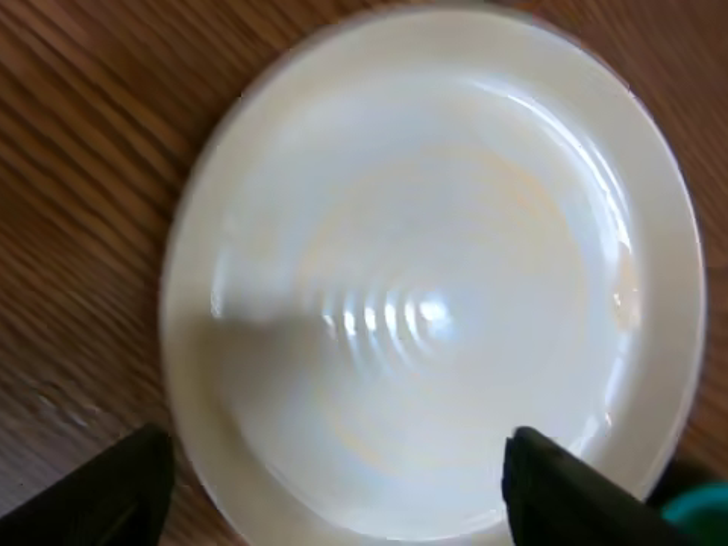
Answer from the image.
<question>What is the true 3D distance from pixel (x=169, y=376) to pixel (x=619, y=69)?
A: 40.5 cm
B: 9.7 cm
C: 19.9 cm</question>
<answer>C</answer>
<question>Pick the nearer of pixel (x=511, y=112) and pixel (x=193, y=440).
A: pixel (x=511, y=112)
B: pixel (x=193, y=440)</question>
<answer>B</answer>
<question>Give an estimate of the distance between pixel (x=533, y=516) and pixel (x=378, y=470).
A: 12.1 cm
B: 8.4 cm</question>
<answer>B</answer>
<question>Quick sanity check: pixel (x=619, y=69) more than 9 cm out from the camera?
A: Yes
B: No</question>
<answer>A</answer>
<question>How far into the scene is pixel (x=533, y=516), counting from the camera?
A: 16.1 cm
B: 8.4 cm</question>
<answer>B</answer>
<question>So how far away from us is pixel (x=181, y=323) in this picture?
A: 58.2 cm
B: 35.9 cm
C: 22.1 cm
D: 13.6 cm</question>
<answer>D</answer>
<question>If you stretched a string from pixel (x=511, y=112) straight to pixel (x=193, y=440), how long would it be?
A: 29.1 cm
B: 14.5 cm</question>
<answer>B</answer>
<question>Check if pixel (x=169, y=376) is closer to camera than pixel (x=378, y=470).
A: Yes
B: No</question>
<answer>A</answer>
